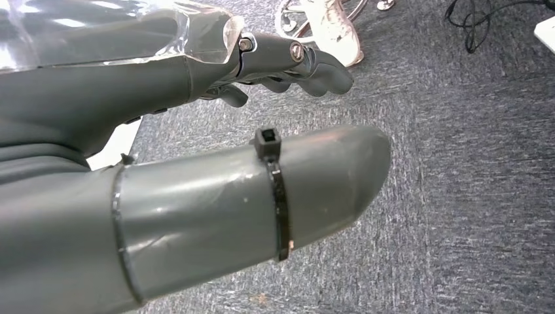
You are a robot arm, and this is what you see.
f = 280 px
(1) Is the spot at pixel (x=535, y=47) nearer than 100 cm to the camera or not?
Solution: yes
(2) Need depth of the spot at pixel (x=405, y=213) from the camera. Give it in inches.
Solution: 23.3 in, roughly.
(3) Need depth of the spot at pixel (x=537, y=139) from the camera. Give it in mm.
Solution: I'd estimate 543 mm.
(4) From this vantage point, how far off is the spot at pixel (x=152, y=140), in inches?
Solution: Somewhere near 43.2 in.
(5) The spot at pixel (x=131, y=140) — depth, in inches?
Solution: 48.2 in or so.
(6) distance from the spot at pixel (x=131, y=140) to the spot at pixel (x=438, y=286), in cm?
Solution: 121.7 cm or so.
